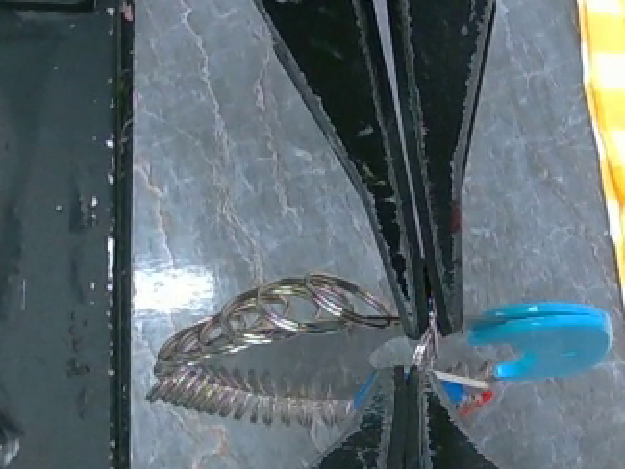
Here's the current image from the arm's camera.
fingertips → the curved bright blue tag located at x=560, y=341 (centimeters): 6
